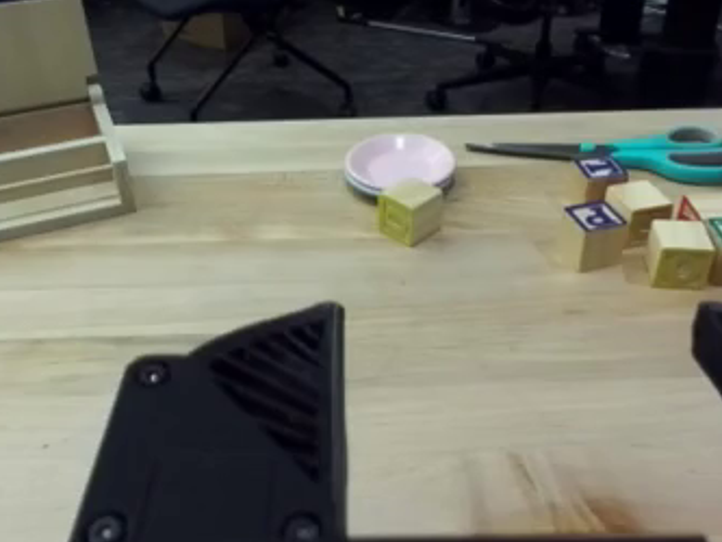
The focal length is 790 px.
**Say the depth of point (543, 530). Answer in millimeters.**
346 millimeters.

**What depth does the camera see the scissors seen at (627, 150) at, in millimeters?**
589 millimeters.

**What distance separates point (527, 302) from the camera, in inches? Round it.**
18 inches.

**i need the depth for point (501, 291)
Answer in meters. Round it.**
0.48 meters.

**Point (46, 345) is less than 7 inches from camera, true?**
No.

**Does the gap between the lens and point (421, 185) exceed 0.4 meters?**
Yes.

